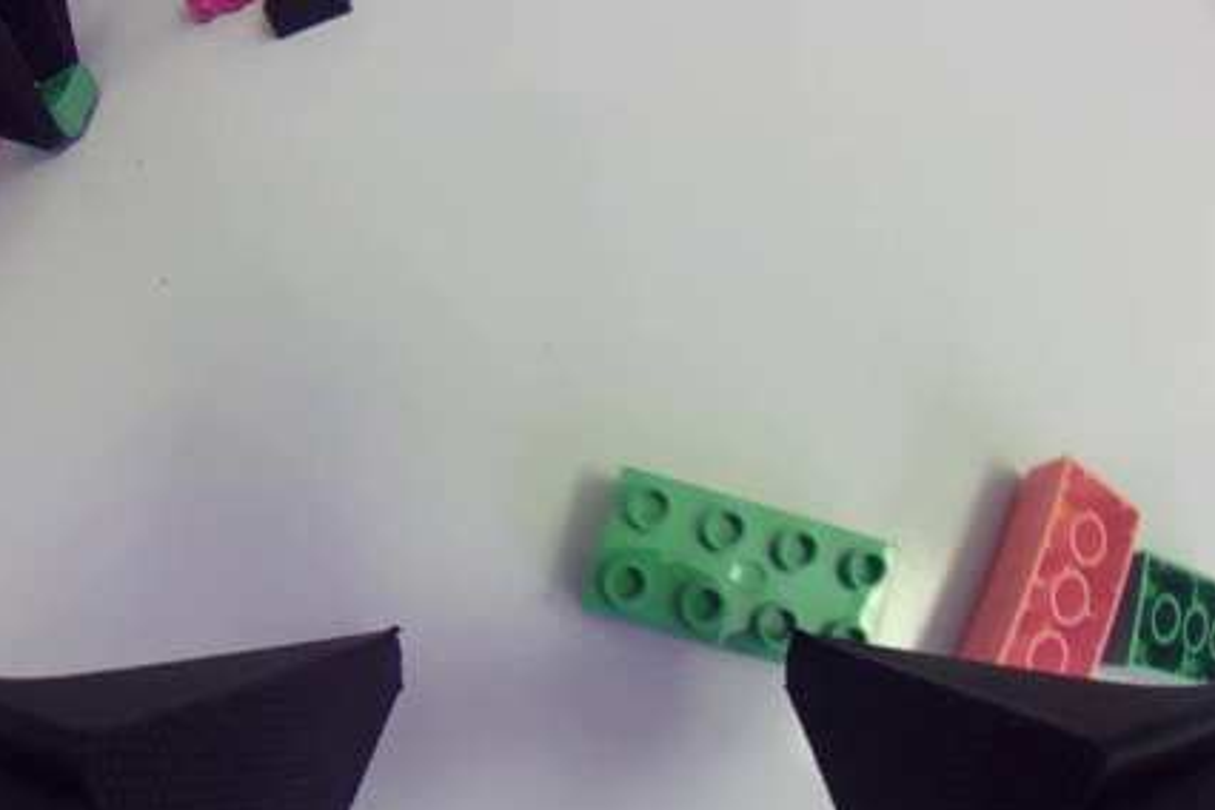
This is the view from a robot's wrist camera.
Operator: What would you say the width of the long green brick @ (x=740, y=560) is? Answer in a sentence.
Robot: To fit around the long green brick @ (x=740, y=560), the fingers should spread 3.1 cm.
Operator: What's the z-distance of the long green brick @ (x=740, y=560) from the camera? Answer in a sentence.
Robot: The photo places the long green brick @ (x=740, y=560) at a depth of 13.1 cm.
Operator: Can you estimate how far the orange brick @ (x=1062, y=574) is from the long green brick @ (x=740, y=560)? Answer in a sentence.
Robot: The long green brick @ (x=740, y=560) and the orange brick @ (x=1062, y=574) are 8.2 cm apart.
